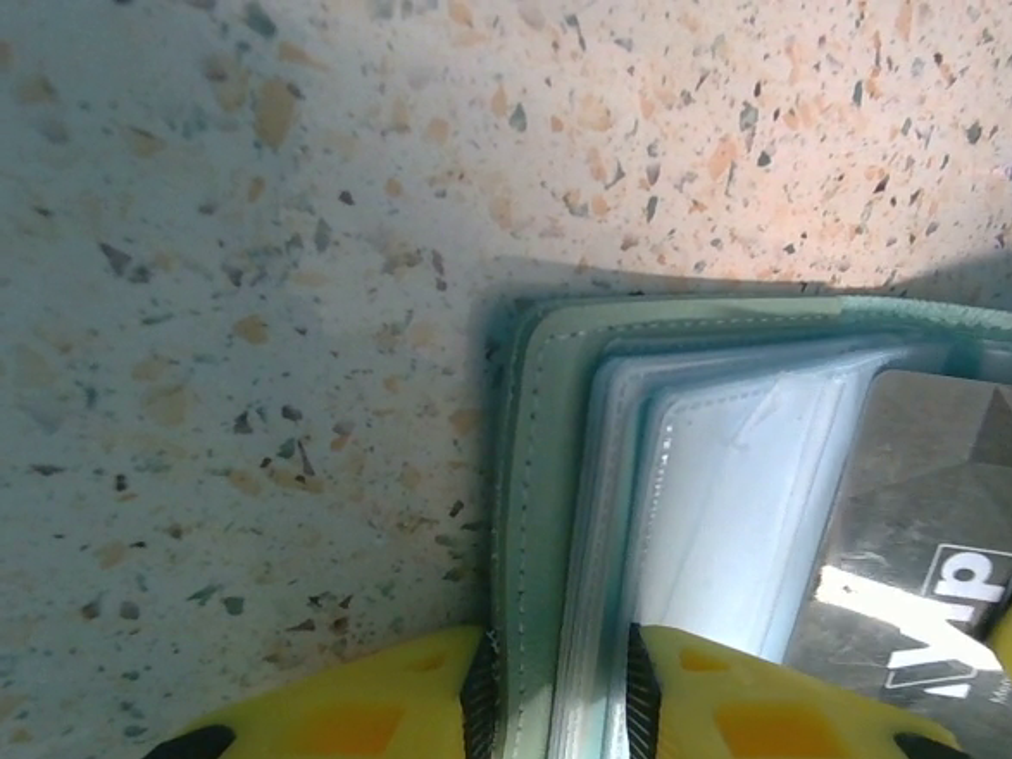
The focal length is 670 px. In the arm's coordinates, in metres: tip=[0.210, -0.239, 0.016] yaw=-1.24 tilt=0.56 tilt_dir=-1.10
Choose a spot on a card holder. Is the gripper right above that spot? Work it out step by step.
Card holder: pixel (535, 432)
Going straight down, the gripper lands at: (560, 659)
Offset right in the image ≈ -0.003 m
Offset up in the image ≈ 0.035 m
Image right, in the arm's axes = (cos(yaw), sin(yaw)) = (cos(-1.24), sin(-1.24)) = (0.325, -0.946)
Image up, in the arm's axes = (-sin(yaw), cos(yaw)) = (0.946, 0.325)
Move = offset right × image right + offset up × image up = -0.003 × (0.325, -0.946) + 0.035 × (0.946, 0.325) = (0.032, 0.014) m
Goal = tip + move = (0.210, -0.239) + (0.032, 0.014) = (0.242, -0.225) m
Distance to move = √(0.032² + 0.014²) = 0.035 m
Lined up (within 0.02 m)? 0.035 ≥ 0.02, so no
